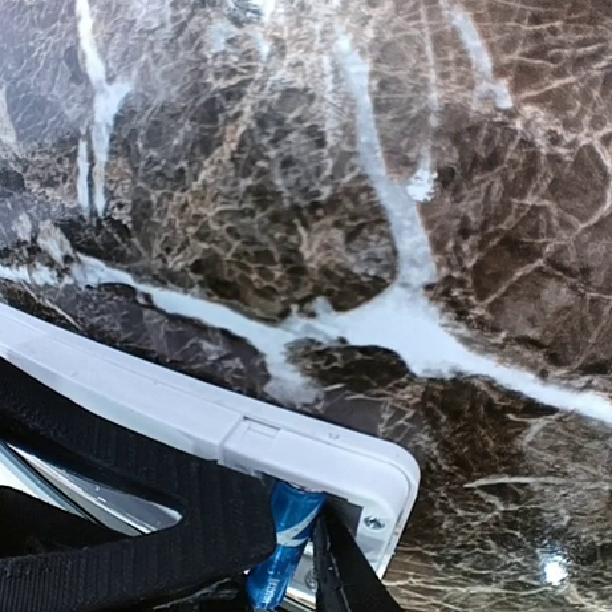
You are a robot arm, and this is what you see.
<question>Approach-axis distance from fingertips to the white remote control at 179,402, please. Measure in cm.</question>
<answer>Looks like 0.9 cm.</answer>
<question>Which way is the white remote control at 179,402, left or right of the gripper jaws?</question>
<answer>Left!</answer>
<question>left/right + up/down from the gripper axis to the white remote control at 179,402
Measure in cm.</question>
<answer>Move the gripper 1.7 cm to the left and 2.9 cm up.</answer>
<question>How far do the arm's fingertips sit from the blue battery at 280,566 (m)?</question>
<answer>About 0.011 m from the blue battery at 280,566.</answer>
